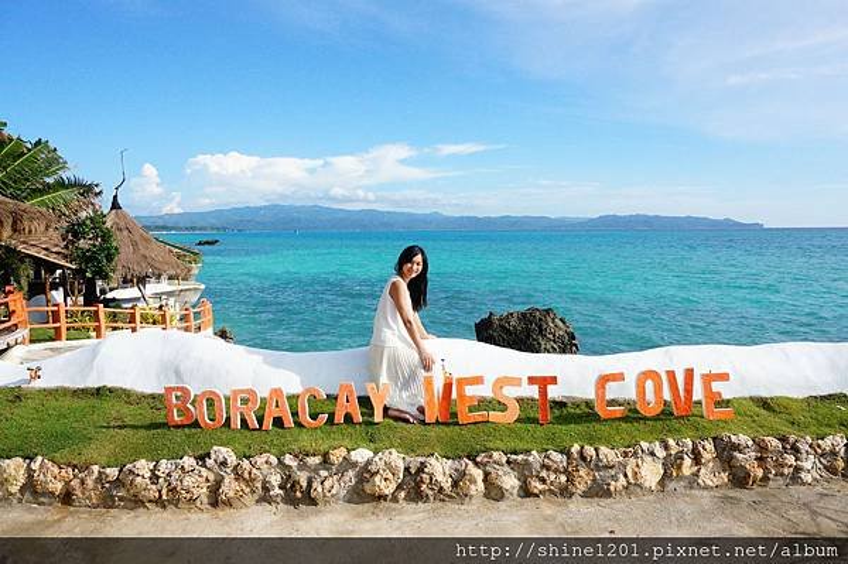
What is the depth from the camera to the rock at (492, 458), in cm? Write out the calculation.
Edges: (475, 458), (507, 459)
True span parallel to the image plane ~ 37.3 cm
Apparent span = sqrt((507 - 475)**2 + (459 - 458)**2) = 32 px
Focal length ~ 590 px
Depth = focal length * true span / apparent span = 590 * 37.3 / 32 = 687.7 cm
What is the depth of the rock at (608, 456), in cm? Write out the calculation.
Edges: (596, 457), (620, 457)
True span parallel to the image plane ~ 27.5 cm
Apparent span = 620 - 596 = 24 px
Depth = focal length * true span / apparent span = 590 * 27.5 / 24 = 676.0 cm
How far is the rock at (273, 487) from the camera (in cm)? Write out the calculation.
Edges: (271, 471), (274, 504)
True span parallel to the image plane ~ 37.3 cm
Apparent span = sqrt((274 - 271)**2 + (504 - 471)**2) = 33 px
Depth = focal length * true span / apparent span = 590 * 37.3 / 33 = 666.9 cm
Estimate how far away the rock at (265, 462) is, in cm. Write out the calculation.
Edges: (253, 466), (277, 458)
True span parallel to the image plane ~ 29.0 cm
Apparent span = sqrt((277 - 253)**2 + (466 - 458)**2) = 25 px
Depth = focal length * true span / apparent span = 590 * 29.0 / 25 = 684.4 cm
